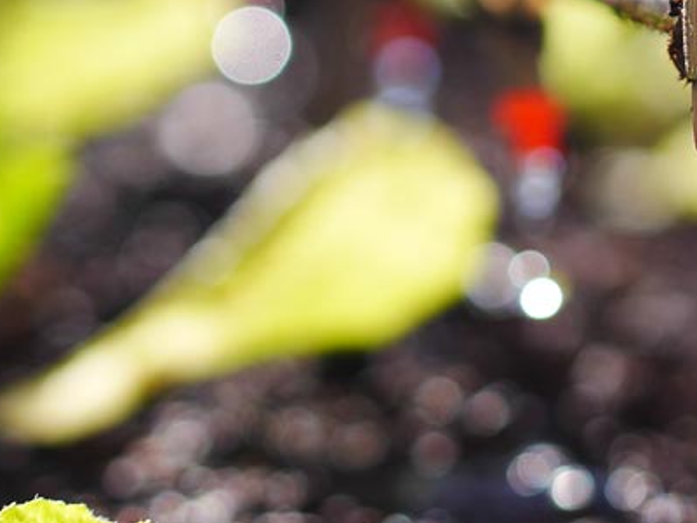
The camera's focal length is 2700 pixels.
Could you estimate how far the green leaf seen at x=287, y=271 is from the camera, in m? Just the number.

0.476

